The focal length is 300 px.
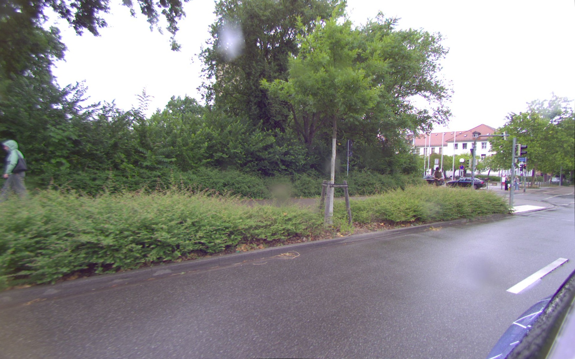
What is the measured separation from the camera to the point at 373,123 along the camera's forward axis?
65.9ft

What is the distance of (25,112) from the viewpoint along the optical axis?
31.7ft

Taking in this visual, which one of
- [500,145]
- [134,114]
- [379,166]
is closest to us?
[134,114]

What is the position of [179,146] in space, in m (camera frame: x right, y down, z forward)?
(-4.15, -1.13, 11.85)

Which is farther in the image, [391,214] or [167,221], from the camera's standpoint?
[391,214]

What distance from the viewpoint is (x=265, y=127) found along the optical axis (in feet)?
53.4

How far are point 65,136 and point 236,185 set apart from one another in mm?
5823

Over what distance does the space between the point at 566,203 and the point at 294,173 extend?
18.1 meters

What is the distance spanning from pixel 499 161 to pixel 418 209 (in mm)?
47608

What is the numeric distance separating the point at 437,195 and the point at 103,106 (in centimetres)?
1228

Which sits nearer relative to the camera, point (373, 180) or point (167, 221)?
point (167, 221)

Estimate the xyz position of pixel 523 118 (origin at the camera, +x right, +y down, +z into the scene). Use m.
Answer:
(32.21, -7.40, 39.89)

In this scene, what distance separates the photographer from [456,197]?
32.6ft

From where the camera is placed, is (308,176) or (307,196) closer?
(307,196)

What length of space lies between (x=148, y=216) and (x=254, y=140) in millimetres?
8971

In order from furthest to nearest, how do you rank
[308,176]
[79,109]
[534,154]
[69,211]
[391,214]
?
[534,154] → [308,176] → [79,109] → [391,214] → [69,211]

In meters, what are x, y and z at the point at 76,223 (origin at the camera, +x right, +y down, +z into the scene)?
(-2.65, 0.58, 3.80)

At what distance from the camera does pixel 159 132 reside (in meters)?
11.3

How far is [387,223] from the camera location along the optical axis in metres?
8.09

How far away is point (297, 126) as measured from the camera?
816 inches

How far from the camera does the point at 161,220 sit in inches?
181

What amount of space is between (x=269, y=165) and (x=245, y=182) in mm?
2186

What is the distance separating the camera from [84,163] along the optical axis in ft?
31.3
